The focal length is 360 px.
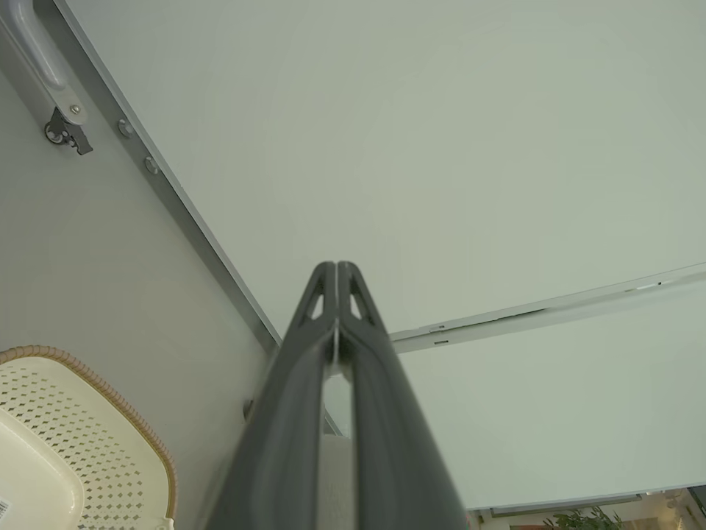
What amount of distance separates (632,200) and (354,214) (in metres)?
0.520

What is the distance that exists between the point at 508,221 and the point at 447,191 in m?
0.142

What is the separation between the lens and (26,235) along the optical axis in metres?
0.474

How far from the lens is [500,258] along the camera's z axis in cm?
79.0

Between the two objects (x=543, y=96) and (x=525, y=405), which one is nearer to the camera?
(x=543, y=96)

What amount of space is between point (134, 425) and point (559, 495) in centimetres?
150.3

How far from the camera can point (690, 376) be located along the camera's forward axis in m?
0.962

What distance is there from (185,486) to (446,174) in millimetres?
745

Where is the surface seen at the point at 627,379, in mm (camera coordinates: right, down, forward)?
(715, 298, 978)

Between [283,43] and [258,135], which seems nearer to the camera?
[283,43]

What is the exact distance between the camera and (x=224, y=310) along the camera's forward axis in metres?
0.881

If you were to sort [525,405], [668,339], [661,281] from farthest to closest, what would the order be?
[525,405]
[668,339]
[661,281]

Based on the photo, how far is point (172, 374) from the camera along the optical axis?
0.673m

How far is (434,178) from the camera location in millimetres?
691

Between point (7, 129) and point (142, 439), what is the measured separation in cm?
49.1

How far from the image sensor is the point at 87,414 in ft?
1.327

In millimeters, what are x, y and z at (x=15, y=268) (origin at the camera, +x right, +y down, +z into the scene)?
(-464, 5, 451)

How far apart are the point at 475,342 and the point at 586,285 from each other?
279 millimetres

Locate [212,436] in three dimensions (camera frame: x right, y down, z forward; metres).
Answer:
(-0.291, 0.357, 0.734)

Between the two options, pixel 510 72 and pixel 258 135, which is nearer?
pixel 510 72

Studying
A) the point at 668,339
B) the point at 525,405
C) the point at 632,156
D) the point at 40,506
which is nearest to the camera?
the point at 40,506

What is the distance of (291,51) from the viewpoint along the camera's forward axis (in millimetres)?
571

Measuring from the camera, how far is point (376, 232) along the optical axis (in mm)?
764
